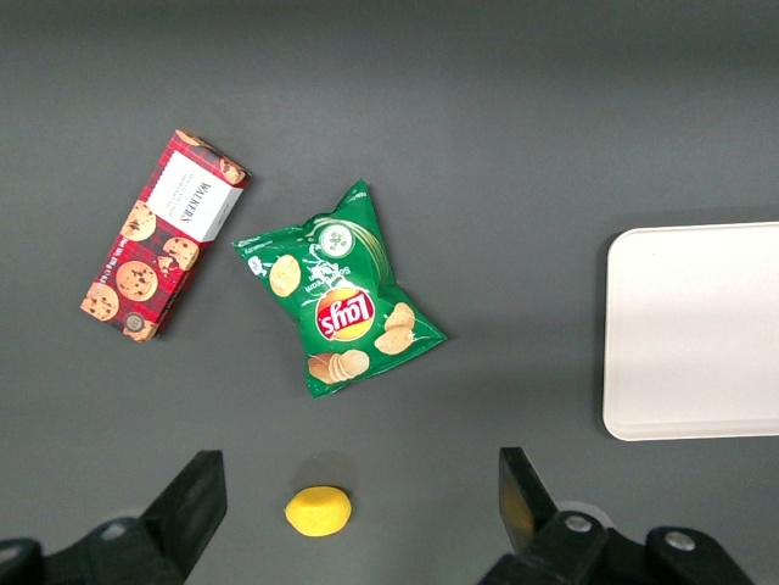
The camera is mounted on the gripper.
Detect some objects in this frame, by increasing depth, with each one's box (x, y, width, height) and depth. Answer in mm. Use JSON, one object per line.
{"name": "red cookie box", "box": [80, 129, 171, 213], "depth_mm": 484}
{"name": "green chip bag", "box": [232, 180, 215, 217], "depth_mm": 495}
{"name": "white tray", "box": [603, 222, 176, 219], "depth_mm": 558}
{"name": "yellow lemon", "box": [285, 486, 67, 50], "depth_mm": 558}

